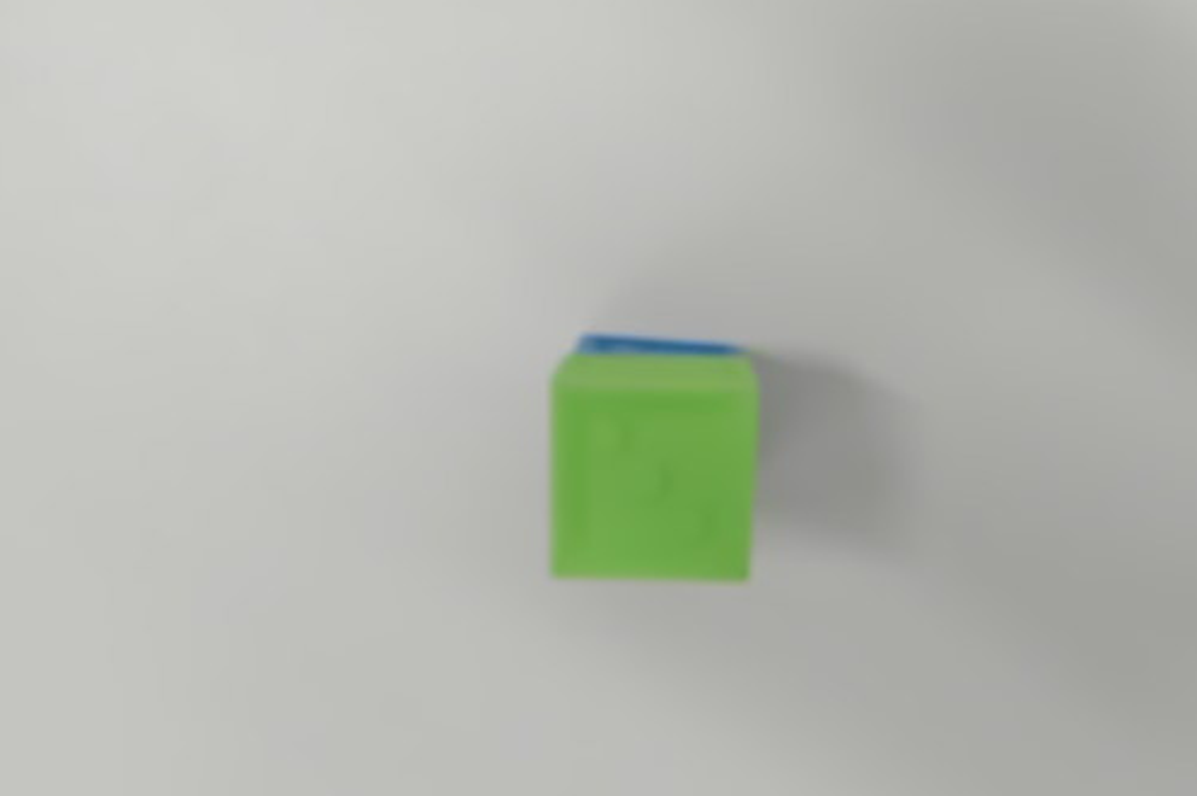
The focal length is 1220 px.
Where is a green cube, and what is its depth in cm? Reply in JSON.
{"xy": [652, 423], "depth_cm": 31.3}
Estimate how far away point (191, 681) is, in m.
0.448
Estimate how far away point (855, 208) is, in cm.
39.9
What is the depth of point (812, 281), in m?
0.406
